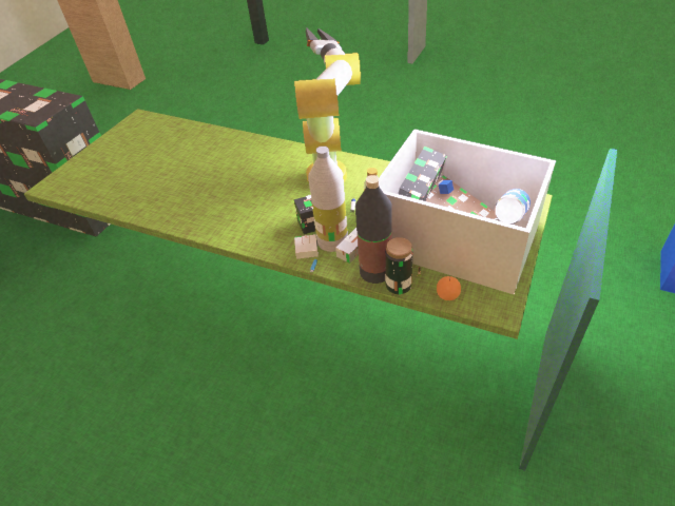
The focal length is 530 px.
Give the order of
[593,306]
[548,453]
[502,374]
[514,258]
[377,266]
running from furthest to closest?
[502,374]
[548,453]
[377,266]
[514,258]
[593,306]

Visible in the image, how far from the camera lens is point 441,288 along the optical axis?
4.261ft

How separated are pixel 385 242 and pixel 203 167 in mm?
819

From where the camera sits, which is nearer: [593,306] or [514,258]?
[593,306]

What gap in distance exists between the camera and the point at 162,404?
197.0cm

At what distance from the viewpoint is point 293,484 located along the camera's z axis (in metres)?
1.718

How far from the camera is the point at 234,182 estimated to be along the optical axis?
1.744 meters

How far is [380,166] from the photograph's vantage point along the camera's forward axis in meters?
1.754

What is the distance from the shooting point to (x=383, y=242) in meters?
1.290

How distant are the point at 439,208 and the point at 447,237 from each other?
0.301 ft

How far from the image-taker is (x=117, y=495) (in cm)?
175.0

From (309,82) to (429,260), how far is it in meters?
0.563

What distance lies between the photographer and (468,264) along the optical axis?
132.8cm

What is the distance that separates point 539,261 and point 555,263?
0.070 metres

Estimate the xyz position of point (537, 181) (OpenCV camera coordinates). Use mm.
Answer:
(550, -196, 1405)

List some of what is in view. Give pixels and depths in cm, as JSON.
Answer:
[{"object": "box", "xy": [423, 175], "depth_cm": 139.2}, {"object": "can", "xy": [512, 207], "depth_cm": 128.6}, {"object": "jar", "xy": [399, 266], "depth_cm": 127.3}]

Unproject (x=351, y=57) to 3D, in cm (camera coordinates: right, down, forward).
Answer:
(4.8, -62.6, 168.3)

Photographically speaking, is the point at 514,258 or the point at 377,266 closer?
the point at 514,258
